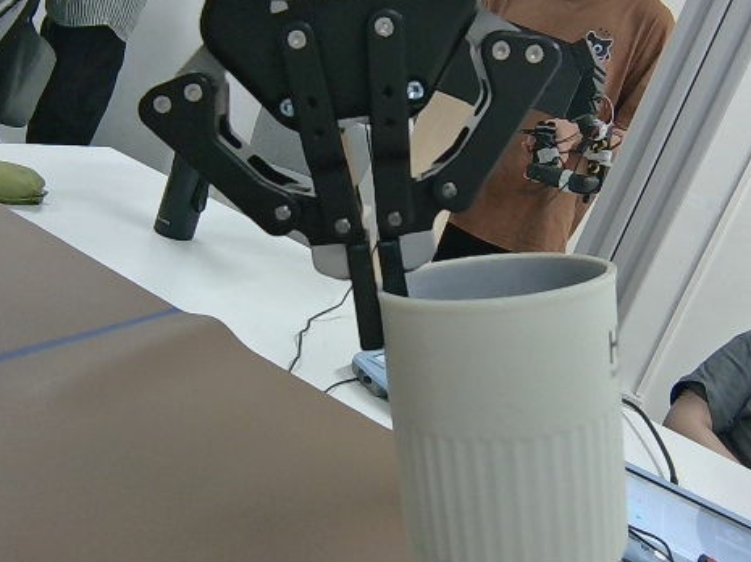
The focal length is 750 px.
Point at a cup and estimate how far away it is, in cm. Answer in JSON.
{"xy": [499, 343], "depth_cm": 20.7}
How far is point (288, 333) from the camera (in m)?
1.120
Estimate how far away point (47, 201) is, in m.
1.276
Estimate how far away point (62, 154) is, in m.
1.550
